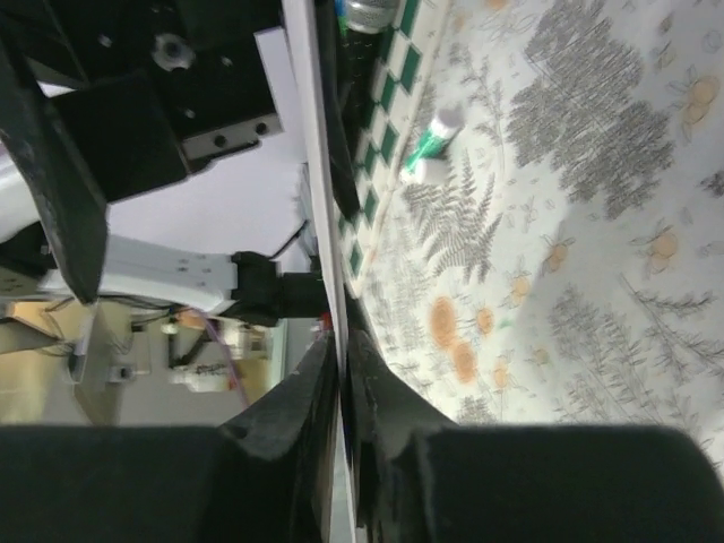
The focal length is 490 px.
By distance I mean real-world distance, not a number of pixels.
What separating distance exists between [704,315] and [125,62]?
0.249m

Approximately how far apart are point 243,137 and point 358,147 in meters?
0.358

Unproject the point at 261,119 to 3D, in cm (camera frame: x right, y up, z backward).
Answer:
(-4.6, 7.0, -22.4)

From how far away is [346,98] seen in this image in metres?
0.530

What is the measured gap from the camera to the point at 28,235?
0.434 metres

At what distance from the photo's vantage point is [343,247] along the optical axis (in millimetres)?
626

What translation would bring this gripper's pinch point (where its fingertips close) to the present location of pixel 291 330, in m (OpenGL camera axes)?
(-0.137, -0.099, -0.828)

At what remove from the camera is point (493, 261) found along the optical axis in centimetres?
31.6

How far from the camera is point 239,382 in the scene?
114.8cm

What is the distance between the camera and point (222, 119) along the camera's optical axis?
0.223m

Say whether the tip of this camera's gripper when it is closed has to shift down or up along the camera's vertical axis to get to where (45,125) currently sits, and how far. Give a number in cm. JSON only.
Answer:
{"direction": "up", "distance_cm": 7.2}

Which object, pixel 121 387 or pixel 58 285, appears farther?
pixel 121 387

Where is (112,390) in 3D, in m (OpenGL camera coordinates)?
(-0.536, -0.256, -1.024)

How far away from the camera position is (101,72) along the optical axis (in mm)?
197

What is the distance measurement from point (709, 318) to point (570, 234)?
8.1 cm

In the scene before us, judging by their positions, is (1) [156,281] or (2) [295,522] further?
(1) [156,281]

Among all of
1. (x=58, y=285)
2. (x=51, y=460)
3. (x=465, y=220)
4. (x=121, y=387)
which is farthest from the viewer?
(x=121, y=387)

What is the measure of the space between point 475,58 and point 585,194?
0.150 meters

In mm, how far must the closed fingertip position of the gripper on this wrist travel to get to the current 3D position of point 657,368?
141

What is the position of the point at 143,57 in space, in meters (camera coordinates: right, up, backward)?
(-0.091, 0.089, -0.200)

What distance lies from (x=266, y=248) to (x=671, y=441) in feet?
3.196

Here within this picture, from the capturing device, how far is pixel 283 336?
102.4 cm

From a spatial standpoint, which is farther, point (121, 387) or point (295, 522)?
point (121, 387)

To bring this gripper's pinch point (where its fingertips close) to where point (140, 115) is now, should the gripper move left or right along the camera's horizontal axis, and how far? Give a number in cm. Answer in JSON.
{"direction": "left", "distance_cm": 8.7}

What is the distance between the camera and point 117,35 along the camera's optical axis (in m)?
0.194

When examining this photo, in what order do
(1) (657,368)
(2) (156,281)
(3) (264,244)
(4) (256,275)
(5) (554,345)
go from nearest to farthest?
(1) (657,368) → (5) (554,345) → (2) (156,281) → (4) (256,275) → (3) (264,244)

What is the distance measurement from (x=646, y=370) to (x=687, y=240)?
0.056 meters
